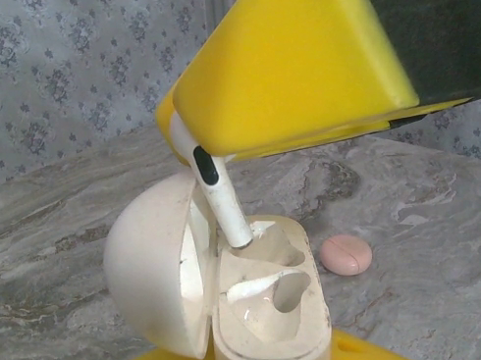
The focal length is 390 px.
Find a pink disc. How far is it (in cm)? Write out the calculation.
Pixel: (347, 255)
Endpoints: (320, 255), (372, 255)
Span in pixels = 372 - 320 = 52 px
Physical span ≈ 4.9 cm
Depth = focal length * physical span / span in pixels = 390 * 4.9 / 52 = 36.8 cm
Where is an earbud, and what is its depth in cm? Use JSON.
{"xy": [224, 204], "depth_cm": 7.7}
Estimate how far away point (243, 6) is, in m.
0.061
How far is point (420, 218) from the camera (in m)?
0.451
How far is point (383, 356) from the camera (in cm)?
7.3
